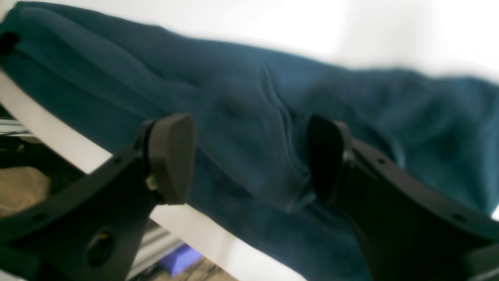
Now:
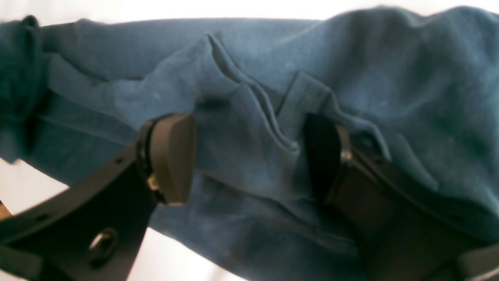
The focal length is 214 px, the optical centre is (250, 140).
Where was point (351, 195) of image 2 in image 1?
on the gripper
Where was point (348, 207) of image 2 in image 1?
on the gripper
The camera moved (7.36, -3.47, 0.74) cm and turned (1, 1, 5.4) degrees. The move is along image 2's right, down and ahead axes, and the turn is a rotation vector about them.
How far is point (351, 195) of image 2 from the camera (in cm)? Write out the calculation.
Match in image 1: it moves with the camera, so can't triangulate
Depth ≈ 7.6 cm
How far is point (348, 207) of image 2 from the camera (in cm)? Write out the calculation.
Match in image 1: it moves with the camera, so can't triangulate
Depth ≈ 7.8 cm
